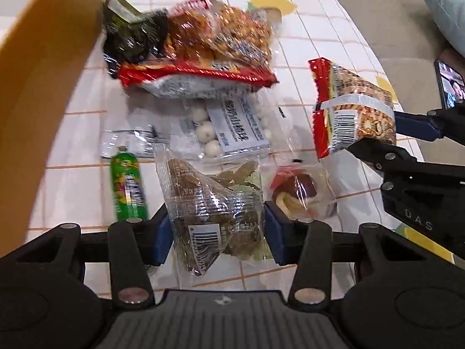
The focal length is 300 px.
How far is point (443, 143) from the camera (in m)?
0.331
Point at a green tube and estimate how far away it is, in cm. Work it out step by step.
Position in the image: (129, 186)
Edge pixels: (111, 187), (142, 181)
Size in the image = √((142 − 111)² + (187 − 181)²) = 32 px
True size ≈ 2.2 cm
Depth = focal length × true size / size in the image = 300 × 2.2 / 32 = 20.6 cm
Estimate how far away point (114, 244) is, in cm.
8.3
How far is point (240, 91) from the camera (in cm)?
21.1
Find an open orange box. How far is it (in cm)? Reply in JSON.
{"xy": [4, 77], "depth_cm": 12.6}
